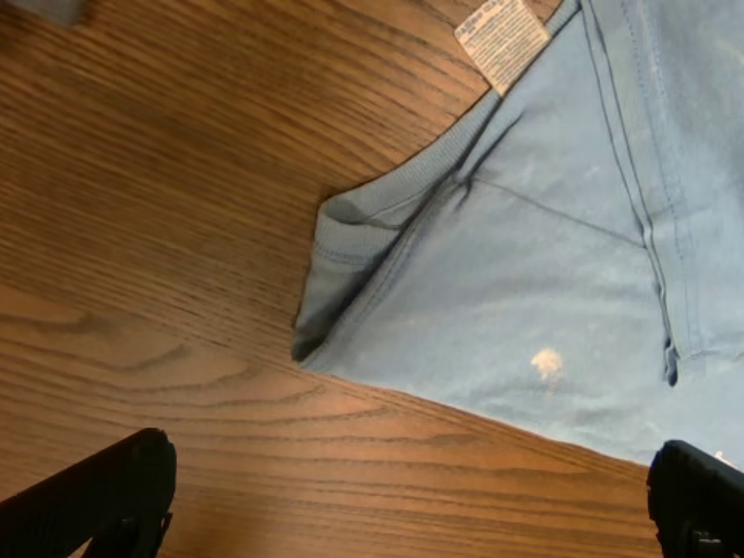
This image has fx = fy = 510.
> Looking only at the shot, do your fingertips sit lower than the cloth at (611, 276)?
Yes.
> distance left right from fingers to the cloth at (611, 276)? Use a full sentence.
Lining my fingers up with the cloth at (611, 276) takes a sideways move of 3.4 in to the right.
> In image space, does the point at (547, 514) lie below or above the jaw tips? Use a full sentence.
In the photo, the point at (547, 514) is below the jaw tips.
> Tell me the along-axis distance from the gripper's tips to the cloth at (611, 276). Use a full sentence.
The cloth at (611, 276) lies ahead of the gripper tips, along the gripper axis, by 5.0 in.
